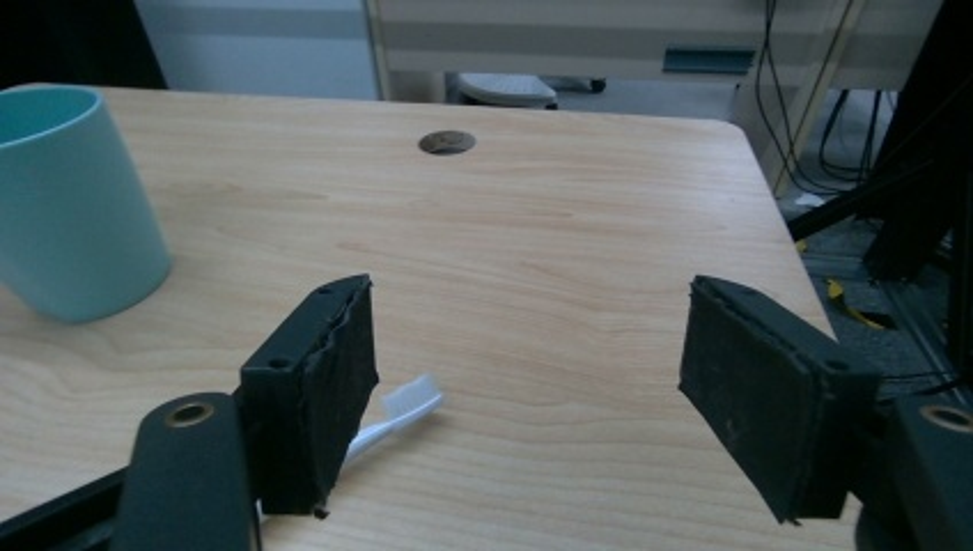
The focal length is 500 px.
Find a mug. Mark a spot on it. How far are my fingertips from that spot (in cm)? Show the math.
Where the fingertips would meet: pixel (525, 304), depth ≈ 11.2 cm
Mug: pixel (69, 207), depth ≈ 22.9 cm
Forward = object depth - fingertip depth = 22.9 - 11.2 = 11.7 cm
Right of the fingertips ≈ -20.1 cm
Down from the fingertips ≈ -3.8 cm
Straight-line distance = sqrt(forward^2 + right^2 + down^2) = sqrt(11.7^2 + (-20.1)^2 + (-3.8)^2) = 23.6 cm
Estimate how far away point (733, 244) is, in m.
0.302
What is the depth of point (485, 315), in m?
0.260
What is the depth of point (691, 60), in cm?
128.0
